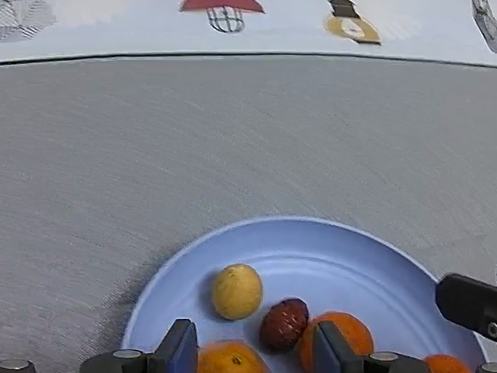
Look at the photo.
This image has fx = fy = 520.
Q: In this wrist-camera shot, is the yellow fruit at <236, 289> to the right or the left of the light blue plate at <329, 264>?
A: Left.
Q: Is the yellow fruit at <236, 289> less than 5 cm in width? True or false?
A: True.
